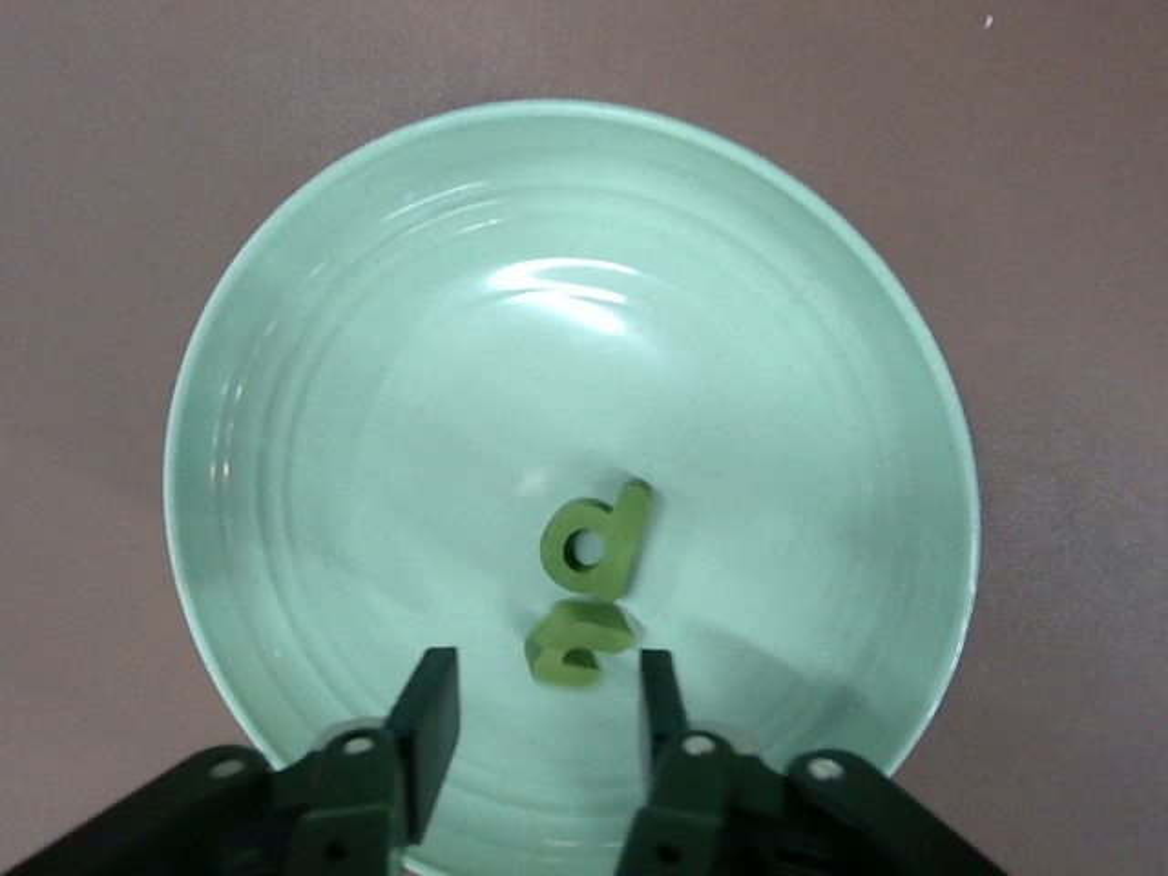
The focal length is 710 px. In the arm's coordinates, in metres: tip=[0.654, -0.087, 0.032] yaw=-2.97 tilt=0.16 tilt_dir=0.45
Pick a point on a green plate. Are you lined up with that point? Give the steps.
Green plate: pixel (367, 365)
Going straight down, the gripper lands at: (566, 664)
Gap right in the picture ≈ -0.054 m
Gap up in the picture ≈ 0.080 m
Picture right, in the arm's axes = (cos(yaw), sin(yaw)) = (cos(-2.97), sin(-2.97)) = (-0.985, -0.171)
Picture up, in the arm's axes = (-sin(yaw), cos(yaw)) = (0.171, -0.985)
Move = gap right × picture right + gap up × picture up = -0.054 × (-0.985, -0.171) + 0.080 × (0.171, -0.985) = (0.067, -0.070) m
Target = tip + move = (0.654, -0.087) + (0.067, -0.070) = (0.721, -0.157) m
Length of the move = √(0.067² + (-0.070)²) = 0.097 m
Lined up (within 0.02 m)? 0.097 ≥ 0.02, so no
